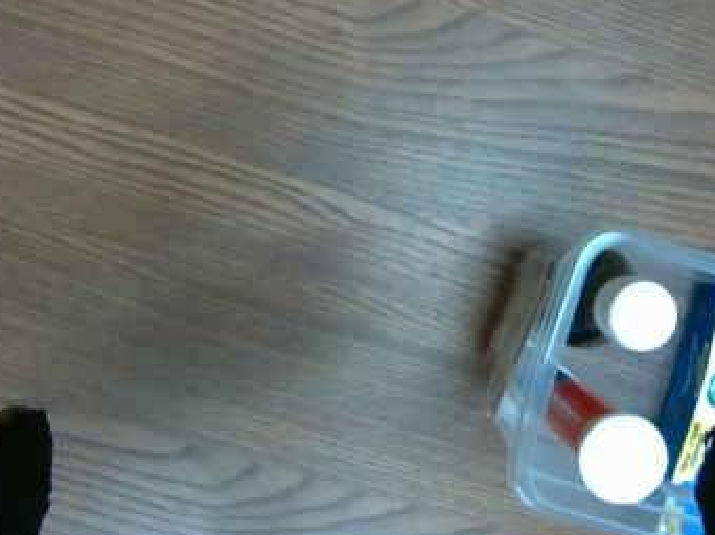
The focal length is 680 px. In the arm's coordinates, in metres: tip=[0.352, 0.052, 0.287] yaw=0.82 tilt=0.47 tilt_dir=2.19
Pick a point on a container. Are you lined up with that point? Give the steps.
Container: pixel (628, 375)
Spot straight below the gripper: (319, 270)
Error right in the image ≈ 0.184 m
Error up in the image ≈ -0.062 m
Image right, in the arm's axes = (cos(yaw), sin(yaw)) = (cos(0.82), sin(0.82)) = (0.682, 0.731)
Image up, in the arm's axes = (-sin(yaw), cos(yaw)) = (-0.731, 0.682)
Move = error right × image right + error up × image up = 0.184 × (0.682, 0.731) + (-0.062) × (-0.731, 0.682) = (0.171, 0.092) m
Goal = tip + move = (0.352, 0.052) + (0.171, 0.092) = (0.523, 0.144) m
Distance to move = √(0.171² + 0.092²) = 0.194 m
Lined up (within 0.02 m)? 0.194 ≥ 0.02, so no
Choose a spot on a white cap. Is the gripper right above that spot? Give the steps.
White cap: pixel (624, 448)
Spot straight below the gripper: (319, 270)
Error right in the image ≈ 0.114 m
Error up in the image ≈ -0.056 m
Image right, in the arm's axes = (cos(yaw), sin(yaw)) = (cos(0.82), sin(0.82)) = (0.682, 0.731)
Image up, in the arm's axes = (-sin(yaw), cos(yaw)) = (-0.731, 0.682)
Move = error right × image right + error up × image up = 0.114 × (0.682, 0.731) + (-0.056) × (-0.731, 0.682) = (0.119, 0.045) m
Goal = tip + move = (0.352, 0.052) + (0.119, 0.045) = (0.471, 0.097) m
Distance to move = √(0.119² + 0.045²) = 0.127 m
Lined up (within 0.02 m)? 0.127 ≥ 0.02, so no
